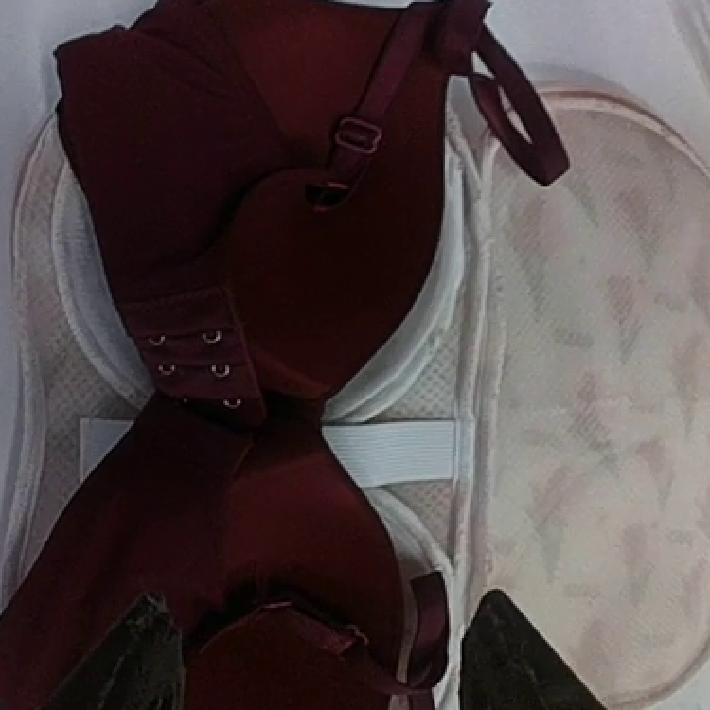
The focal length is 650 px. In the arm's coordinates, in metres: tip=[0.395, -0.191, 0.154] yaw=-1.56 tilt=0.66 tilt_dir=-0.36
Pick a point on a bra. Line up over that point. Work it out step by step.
Bra: at (290, 211)
Going straight down, the gripper lands at: (237, 517)
Gap right in the picture ≈ 0.017 m
Gap up in the picture ≈ 0.100 m
Picture right, in the arm's axes = (cos(yaw), sin(yaw)) = (cos(-1.56), sin(-1.56)) = (0.011, -1.000)
Picture up, in the arm's axes = (-sin(yaw), cos(yaw)) = (1.000, 0.011)
Move = gap right × picture right + gap up × picture up = 0.017 × (0.011, -1.000) + 0.100 × (1.000, 0.011) = (0.100, -0.016) m
Target = tip + move = (0.395, -0.191) + (0.100, -0.016) = (0.495, -0.207) m
Distance to move = √(0.100² + (-0.016)²) = 0.101 m
Lined up before the move (within 0.02 m)? 0.101 ≥ 0.02, so no
